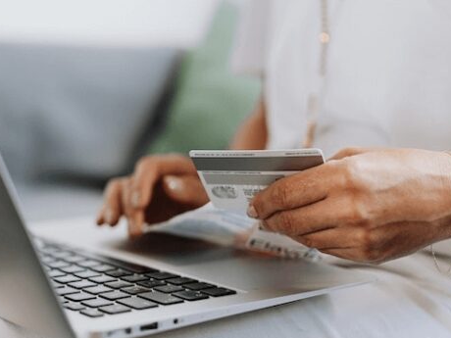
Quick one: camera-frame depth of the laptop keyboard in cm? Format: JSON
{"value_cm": 79.4}
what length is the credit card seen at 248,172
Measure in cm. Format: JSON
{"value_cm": 8.0}
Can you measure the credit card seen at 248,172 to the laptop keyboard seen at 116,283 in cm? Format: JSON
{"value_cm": 11.5}
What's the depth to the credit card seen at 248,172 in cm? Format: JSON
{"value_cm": 76.9}
